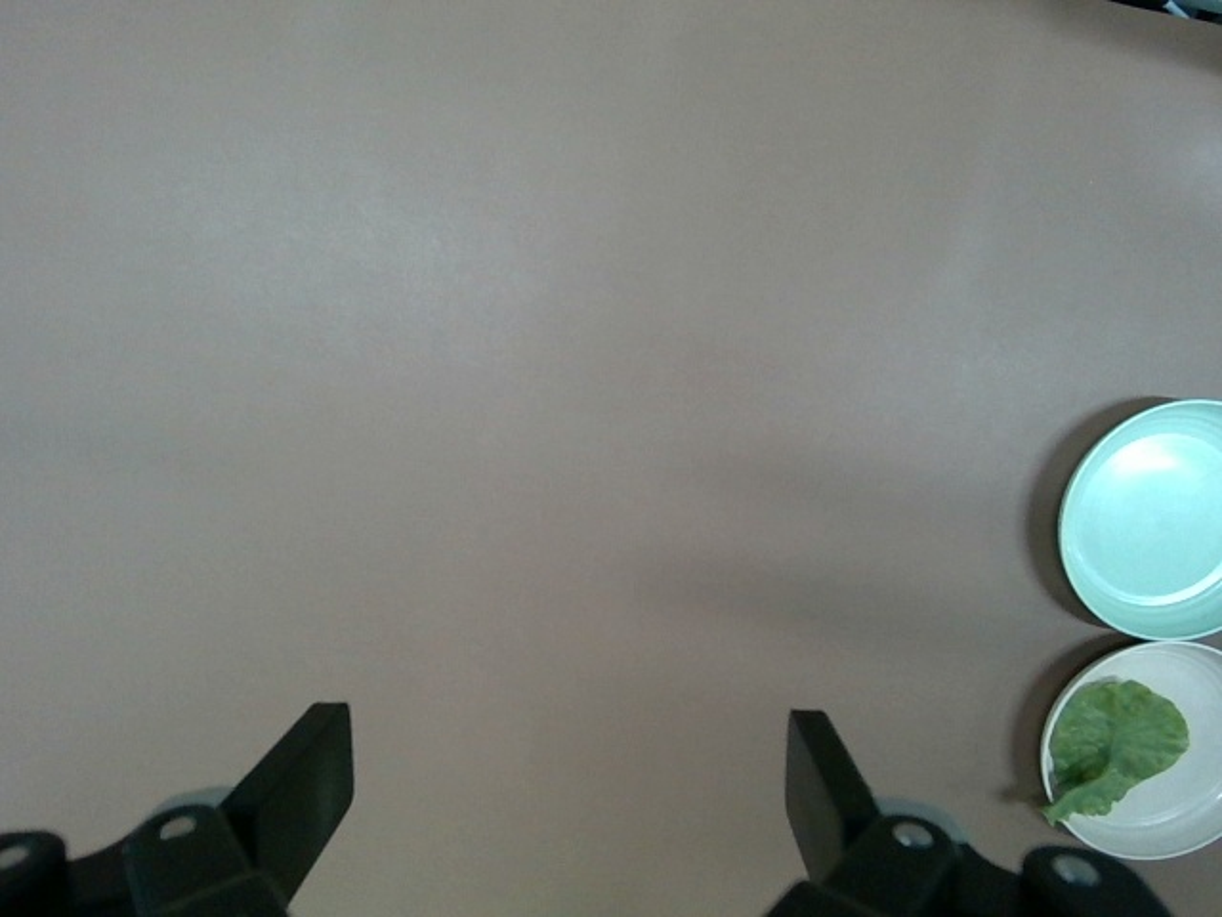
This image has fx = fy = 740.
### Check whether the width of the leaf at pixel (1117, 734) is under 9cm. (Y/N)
N

